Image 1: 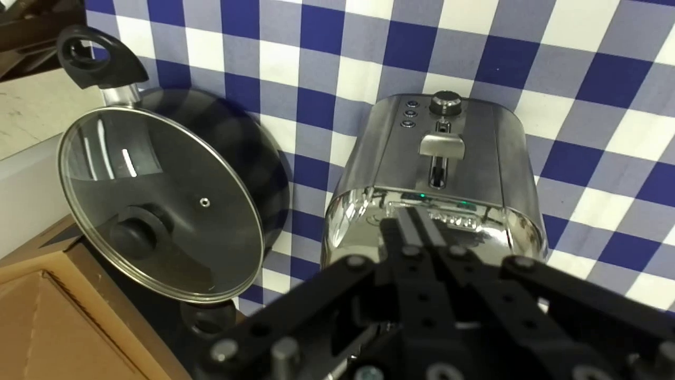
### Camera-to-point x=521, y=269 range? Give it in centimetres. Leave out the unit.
12.0

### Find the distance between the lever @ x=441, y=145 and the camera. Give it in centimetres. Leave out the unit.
25.2

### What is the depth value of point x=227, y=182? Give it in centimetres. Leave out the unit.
36.4

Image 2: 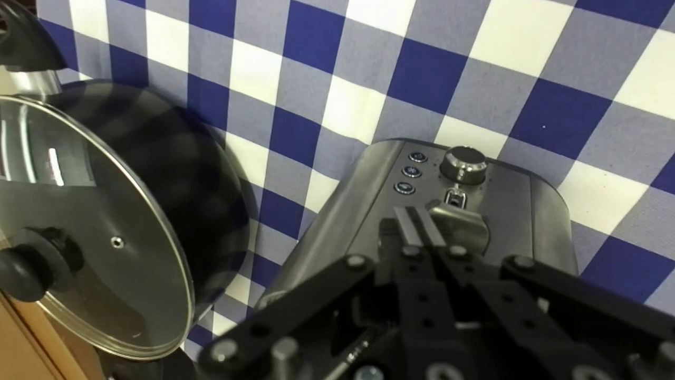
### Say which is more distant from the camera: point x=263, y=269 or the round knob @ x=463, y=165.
point x=263, y=269

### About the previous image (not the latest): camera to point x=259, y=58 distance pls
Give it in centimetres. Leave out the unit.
41.6

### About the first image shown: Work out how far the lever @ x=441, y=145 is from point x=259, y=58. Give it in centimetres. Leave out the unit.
25.1

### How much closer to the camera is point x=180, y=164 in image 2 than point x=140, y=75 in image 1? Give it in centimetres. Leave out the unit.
5.6

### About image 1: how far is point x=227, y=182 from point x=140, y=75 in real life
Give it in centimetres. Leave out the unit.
12.5

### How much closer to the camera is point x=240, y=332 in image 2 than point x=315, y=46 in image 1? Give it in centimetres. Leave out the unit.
30.3

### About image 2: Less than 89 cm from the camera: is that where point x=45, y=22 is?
Yes.

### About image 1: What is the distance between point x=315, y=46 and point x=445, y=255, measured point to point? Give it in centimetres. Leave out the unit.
31.7

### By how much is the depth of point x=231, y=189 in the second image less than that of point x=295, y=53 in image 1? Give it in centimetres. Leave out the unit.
6.2

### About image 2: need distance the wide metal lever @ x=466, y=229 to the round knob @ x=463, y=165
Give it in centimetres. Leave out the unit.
5.4

